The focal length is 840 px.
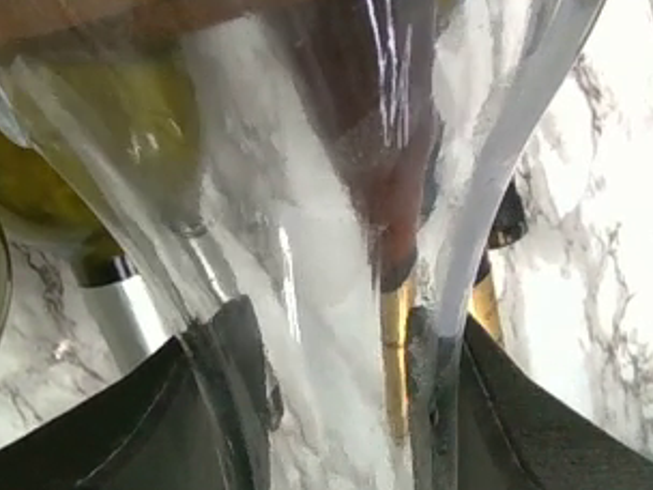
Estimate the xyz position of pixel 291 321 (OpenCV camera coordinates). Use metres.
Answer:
(-0.004, 0.010, 0.110)

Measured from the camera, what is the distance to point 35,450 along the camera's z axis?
0.289 ft

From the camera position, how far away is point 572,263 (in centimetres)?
51.6

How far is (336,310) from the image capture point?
0.109 m

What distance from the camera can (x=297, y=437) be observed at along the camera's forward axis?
0.116m

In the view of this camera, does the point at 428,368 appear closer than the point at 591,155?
Yes

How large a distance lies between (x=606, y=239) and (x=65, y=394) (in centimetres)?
34.3

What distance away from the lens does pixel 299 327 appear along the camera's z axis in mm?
110

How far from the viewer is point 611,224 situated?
53.2 cm

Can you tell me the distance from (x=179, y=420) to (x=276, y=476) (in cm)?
2.5

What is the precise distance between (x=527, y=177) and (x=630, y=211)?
0.103 meters

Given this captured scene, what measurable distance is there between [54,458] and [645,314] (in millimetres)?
541

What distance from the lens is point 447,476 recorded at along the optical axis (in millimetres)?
122

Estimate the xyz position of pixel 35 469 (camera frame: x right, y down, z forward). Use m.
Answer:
(-0.027, 0.021, 0.082)

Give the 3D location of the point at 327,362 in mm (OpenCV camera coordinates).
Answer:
(0, 15, 113)

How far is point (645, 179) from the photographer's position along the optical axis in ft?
1.790

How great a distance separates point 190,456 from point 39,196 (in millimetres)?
163

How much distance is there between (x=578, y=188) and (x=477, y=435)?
44.6cm

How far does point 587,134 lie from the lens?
0.509 meters
